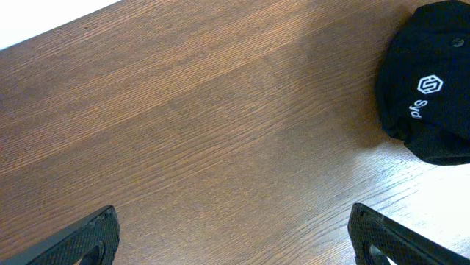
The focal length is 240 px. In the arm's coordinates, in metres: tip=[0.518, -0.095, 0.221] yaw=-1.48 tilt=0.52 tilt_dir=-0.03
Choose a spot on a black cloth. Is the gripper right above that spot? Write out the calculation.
Black cloth: at (423, 79)
Going straight down, the gripper lands at: (223, 167)
Gap right in the image: about 0.250 m
Gap up in the image: about 0.116 m
Image right, in the arm's axes = (cos(yaw), sin(yaw)) = (cos(-1.48), sin(-1.48)) = (0.091, -0.996)
Image up, in the arm's axes = (-sin(yaw), cos(yaw)) = (0.996, 0.091)
Move = gap right * image right + gap up * image up = 0.250 * (0.091, -0.996) + 0.116 * (0.996, 0.091) = (0.138, -0.238) m
Target = tip + move = (0.518, -0.095) + (0.138, -0.238) = (0.656, -0.333) m
Length of the move = sqrt(0.138^2 + (-0.238)^2) = 0.275 m
Lined up (within 0.02 m)? 0.275 >= 0.02, so no
